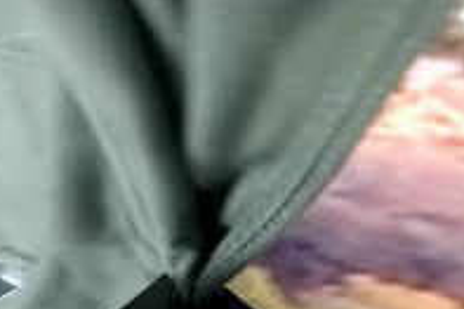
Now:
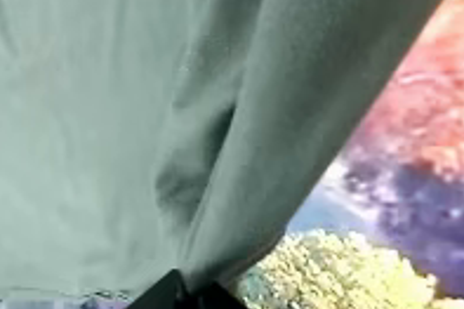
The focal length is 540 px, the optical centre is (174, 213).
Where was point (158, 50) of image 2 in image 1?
out of view
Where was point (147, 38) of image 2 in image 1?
out of view
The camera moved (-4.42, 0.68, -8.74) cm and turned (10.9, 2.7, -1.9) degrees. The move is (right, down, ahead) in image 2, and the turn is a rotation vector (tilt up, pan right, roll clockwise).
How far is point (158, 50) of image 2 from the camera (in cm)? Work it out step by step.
Match in image 1: out of view, so can't triangulate
Estimated depth ≈ 27.7 cm
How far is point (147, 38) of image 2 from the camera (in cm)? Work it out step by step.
Match in image 1: out of view, so can't triangulate
Estimated depth ≈ 27.9 cm
